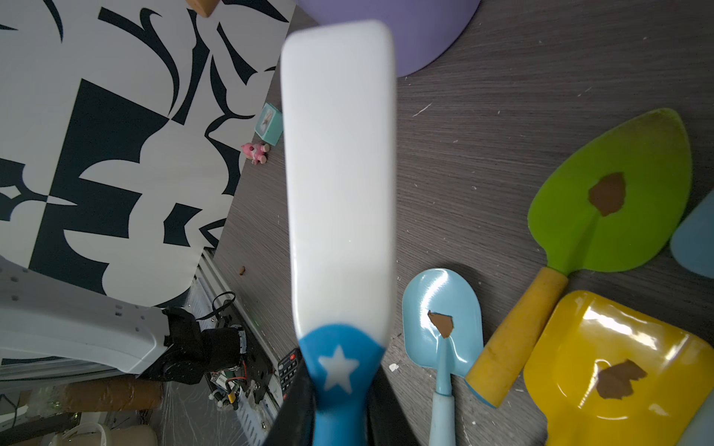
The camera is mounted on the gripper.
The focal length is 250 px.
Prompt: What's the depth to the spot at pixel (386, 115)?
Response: Roughly 6.7 centimeters from the viewpoint.

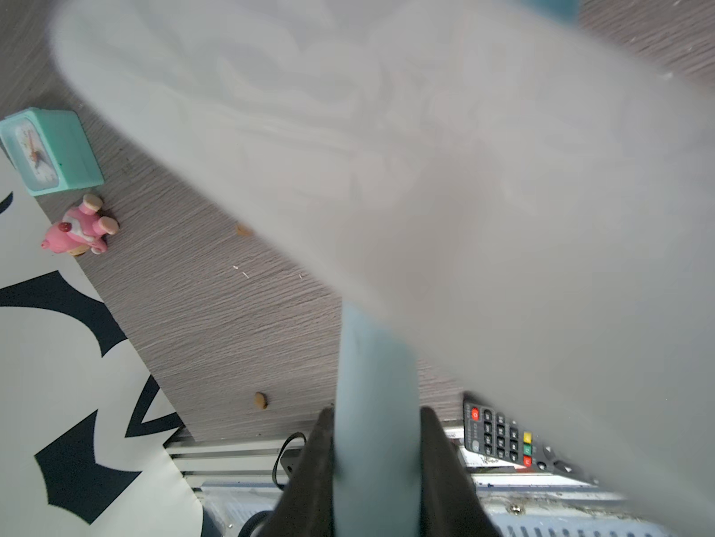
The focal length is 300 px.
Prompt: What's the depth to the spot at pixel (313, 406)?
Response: Roughly 29.3 centimeters from the viewpoint.

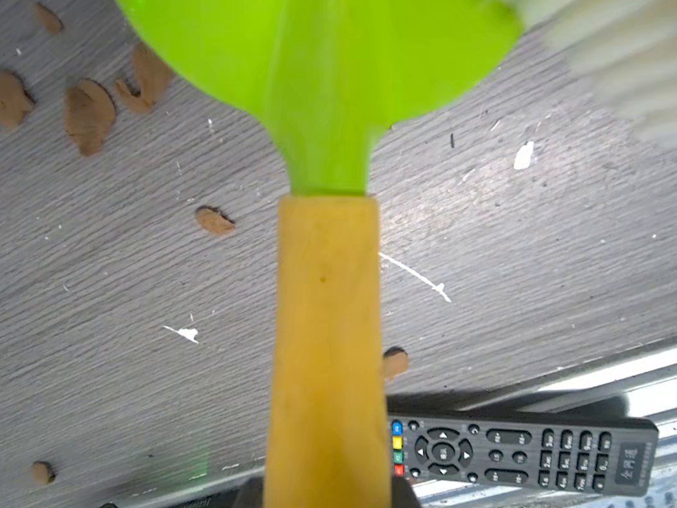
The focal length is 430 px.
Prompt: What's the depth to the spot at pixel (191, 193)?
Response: Roughly 19.7 centimeters from the viewpoint.

